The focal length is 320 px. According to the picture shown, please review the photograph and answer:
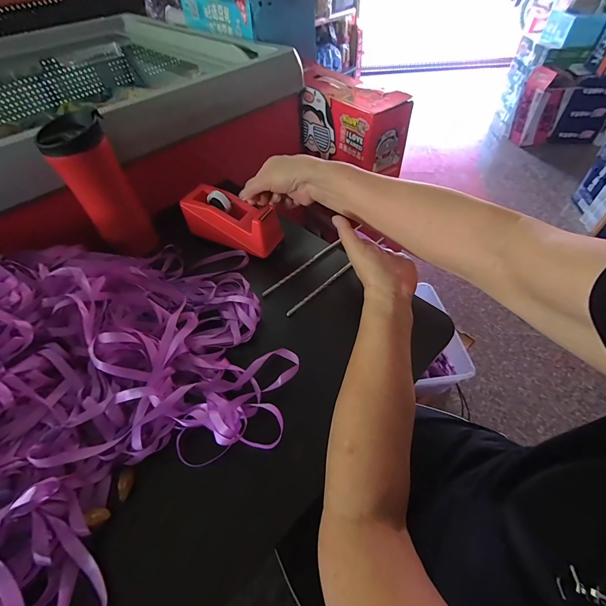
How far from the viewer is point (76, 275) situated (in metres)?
0.36

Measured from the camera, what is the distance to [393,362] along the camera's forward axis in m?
0.31

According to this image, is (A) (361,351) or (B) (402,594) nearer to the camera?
(B) (402,594)

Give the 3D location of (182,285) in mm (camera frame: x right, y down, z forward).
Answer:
(-174, -26, 457)

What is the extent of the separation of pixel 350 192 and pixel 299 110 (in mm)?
434

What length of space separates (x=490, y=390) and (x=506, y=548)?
102.5 cm

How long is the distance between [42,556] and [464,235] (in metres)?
0.47

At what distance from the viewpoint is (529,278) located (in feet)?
0.92

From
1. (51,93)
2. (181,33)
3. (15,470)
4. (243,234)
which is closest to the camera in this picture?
(15,470)

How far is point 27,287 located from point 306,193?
34.2cm

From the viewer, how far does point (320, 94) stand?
24.37 inches

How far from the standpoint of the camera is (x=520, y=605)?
0.693 feet

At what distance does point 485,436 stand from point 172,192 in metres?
0.67

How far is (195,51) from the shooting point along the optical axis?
746mm

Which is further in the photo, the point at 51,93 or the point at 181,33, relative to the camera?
the point at 51,93

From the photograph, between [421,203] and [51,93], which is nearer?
[421,203]

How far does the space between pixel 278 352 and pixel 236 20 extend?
772mm

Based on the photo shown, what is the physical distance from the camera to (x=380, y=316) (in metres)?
0.33

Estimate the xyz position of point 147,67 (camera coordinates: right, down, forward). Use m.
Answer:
(-0.517, -0.782, 1.048)

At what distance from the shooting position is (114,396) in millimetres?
308

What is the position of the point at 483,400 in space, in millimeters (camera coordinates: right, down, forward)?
(637, 343, 1114)

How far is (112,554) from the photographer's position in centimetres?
80.4

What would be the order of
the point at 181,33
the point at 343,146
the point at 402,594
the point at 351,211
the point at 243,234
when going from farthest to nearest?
the point at 181,33 > the point at 343,146 > the point at 243,234 > the point at 351,211 > the point at 402,594
